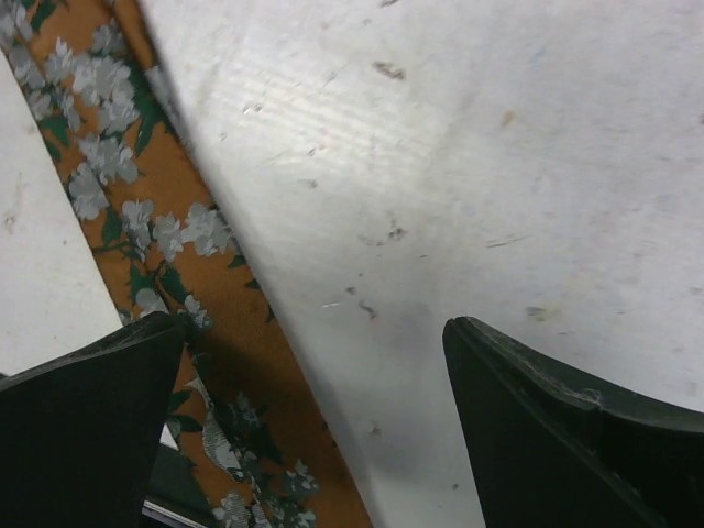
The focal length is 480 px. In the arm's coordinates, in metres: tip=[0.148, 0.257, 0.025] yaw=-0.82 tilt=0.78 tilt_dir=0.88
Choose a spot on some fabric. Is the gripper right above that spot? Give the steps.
Fabric: pixel (246, 426)
Spot straight below the gripper: (318, 309)
Gap right in the picture ≈ -0.023 m
Gap up in the picture ≈ -0.040 m
Picture right, in the arm's axes = (cos(yaw), sin(yaw)) = (cos(-0.82), sin(-0.82)) = (0.682, -0.731)
Picture up, in the arm's axes = (-sin(yaw), cos(yaw)) = (0.731, 0.682)
Move = gap right · picture right + gap up · picture up = -0.023 · (0.682, -0.731) + (-0.040) · (0.731, 0.682) = (-0.045, -0.010) m
Goal = tip + move = (0.148, 0.257) + (-0.045, -0.010) = (0.103, 0.247) m
Distance to move = √((-0.045)² + (-0.010)²) = 0.046 m
Lined up (within 0.02 m)? 0.046 ≥ 0.02, so no
